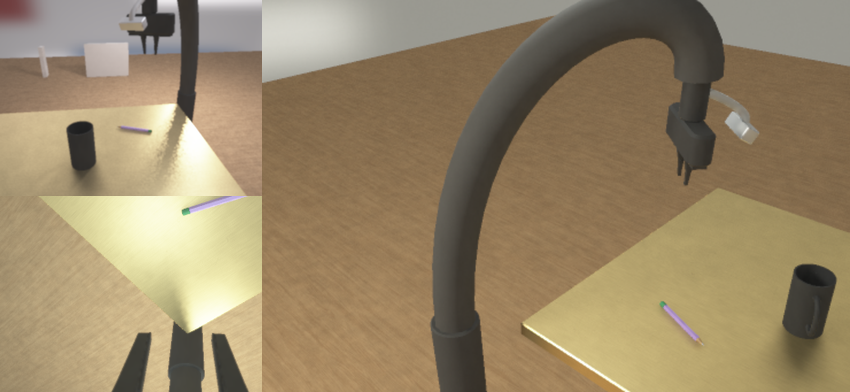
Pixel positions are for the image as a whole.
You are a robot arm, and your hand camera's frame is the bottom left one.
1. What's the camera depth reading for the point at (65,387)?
I'd say 209cm.
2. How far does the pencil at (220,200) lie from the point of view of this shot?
30cm, roughly.
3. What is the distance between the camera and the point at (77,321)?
Its depth is about 159cm.
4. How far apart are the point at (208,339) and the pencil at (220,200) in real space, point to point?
The distance is about 128cm.
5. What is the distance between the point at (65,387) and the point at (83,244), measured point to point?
Somewhere around 136cm.
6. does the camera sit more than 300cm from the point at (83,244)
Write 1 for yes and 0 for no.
0
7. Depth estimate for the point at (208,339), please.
I'd estimate 143cm.
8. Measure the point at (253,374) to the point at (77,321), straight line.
It's about 130cm.
